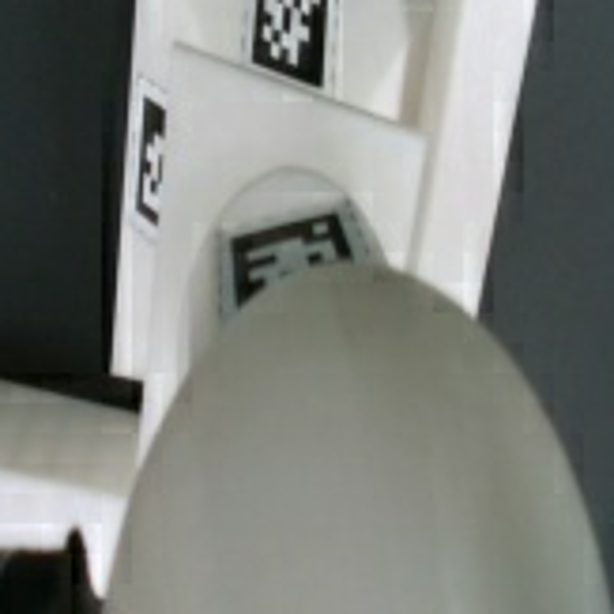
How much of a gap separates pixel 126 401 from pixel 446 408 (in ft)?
0.51

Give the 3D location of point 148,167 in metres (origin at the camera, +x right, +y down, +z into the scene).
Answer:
(-0.046, -0.023, 0.175)

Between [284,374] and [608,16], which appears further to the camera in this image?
[608,16]

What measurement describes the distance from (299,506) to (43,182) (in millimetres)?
149

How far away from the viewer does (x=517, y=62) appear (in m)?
0.16

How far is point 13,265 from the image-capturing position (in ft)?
0.61

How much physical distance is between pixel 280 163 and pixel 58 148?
0.290ft

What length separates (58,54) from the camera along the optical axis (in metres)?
0.18

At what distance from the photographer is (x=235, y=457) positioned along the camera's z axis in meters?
0.07

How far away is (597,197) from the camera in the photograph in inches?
8.06

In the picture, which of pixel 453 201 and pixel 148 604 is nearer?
pixel 148 604

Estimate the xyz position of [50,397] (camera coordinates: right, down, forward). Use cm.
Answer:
(-8.2, 1.6, 19.3)

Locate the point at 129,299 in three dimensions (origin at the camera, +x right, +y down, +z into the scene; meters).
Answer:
(-0.055, -0.001, 0.187)

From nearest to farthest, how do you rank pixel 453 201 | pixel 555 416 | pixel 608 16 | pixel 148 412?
1. pixel 148 412
2. pixel 453 201
3. pixel 608 16
4. pixel 555 416

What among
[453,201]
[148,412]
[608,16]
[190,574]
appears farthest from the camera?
[608,16]

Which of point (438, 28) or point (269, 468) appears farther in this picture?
point (438, 28)

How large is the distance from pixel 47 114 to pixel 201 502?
0.457ft

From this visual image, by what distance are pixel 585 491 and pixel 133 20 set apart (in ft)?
0.62

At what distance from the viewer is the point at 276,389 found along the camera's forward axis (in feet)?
0.22

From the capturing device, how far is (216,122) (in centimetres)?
12.4

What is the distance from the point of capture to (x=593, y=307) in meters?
0.21

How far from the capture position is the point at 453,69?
159mm

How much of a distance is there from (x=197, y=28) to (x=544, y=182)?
11.9 cm
